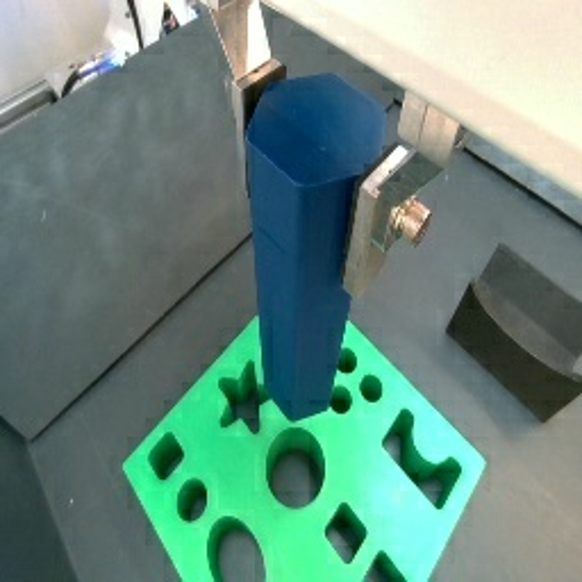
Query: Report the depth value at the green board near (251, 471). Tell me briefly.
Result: Somewhere near 310 mm.
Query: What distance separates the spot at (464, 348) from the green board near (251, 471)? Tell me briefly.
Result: About 267 mm.
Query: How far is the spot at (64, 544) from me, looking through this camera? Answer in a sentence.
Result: That's 336 mm.
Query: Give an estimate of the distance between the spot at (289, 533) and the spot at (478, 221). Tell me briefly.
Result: 403 mm or so.
